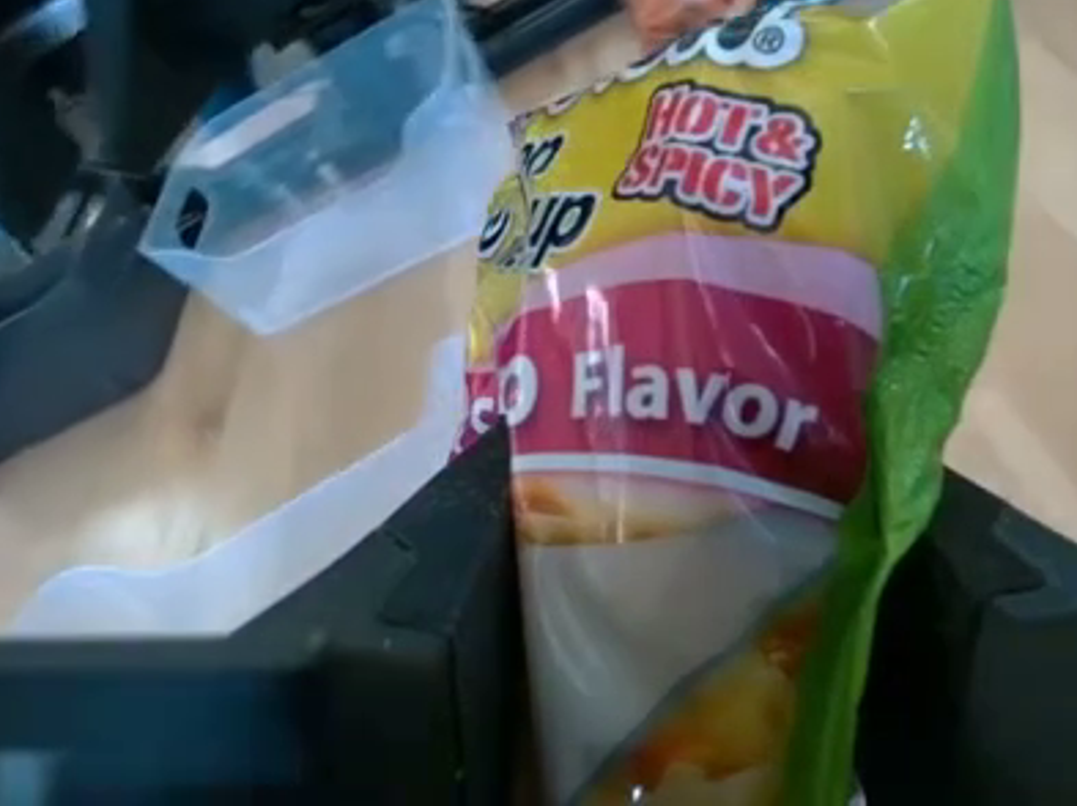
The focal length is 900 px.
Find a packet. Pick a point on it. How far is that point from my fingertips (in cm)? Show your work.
Where the fingertips would meet: at (642, 461), depth ≈ 10.9 cm
Packet: at (744, 239), depth ≈ 7.5 cm
Ahead = object depth - fingertip depth = 7.5 - 10.9 = -3.4 cm
Right of the fingertips ≈ 0.5 cm
Down from the fingertips ≈ -2.4 cm
Distance = sqrt(ahead^2 + right^2 + down^2) = sqrt((-3.4)^2 + 0.5^2 + (-2.4)^2) = 4.2 cm
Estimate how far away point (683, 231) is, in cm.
7.7
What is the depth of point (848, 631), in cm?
6.8
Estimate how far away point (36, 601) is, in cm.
44.8
